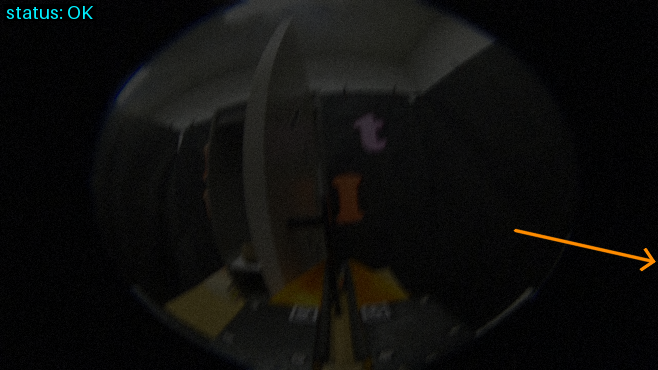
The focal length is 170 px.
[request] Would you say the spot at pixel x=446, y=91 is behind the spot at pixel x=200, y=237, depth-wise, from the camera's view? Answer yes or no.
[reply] No.
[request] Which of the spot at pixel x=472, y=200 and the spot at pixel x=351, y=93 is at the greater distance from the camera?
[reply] The spot at pixel x=351, y=93.
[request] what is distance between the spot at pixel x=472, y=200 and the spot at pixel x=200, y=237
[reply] Approximately 170.0 cm.
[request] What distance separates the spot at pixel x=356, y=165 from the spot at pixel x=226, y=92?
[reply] Approximately 126.6 cm.
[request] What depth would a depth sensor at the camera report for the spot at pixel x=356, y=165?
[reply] Approximately 97.4 cm.
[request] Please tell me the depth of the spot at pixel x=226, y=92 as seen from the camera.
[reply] Approximately 93.1 cm.
